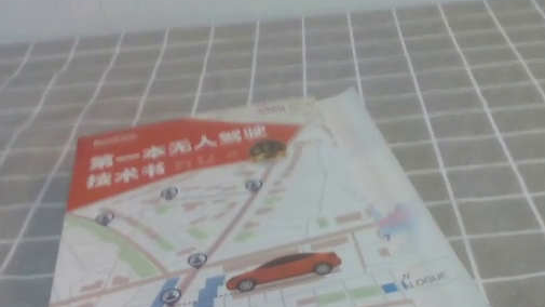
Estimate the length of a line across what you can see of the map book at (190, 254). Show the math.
True size ≈ 20.0 cm
Endpoints: (52, 286), (405, 207)
Size in the image = √((405 - 52)² + (286 - 207)²) = 362 px
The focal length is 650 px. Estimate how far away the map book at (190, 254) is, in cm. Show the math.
Depth = focal length × true size / size in the image = 650 × 20.0 / 362 = 35.9 cm
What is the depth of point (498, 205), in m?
0.418
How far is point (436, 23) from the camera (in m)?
0.674
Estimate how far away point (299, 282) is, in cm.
32.5
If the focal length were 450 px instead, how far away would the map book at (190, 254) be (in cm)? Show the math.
Depth = focal length × true size / size in the image = 450 × 20.0 / 362 = 24.9 cm
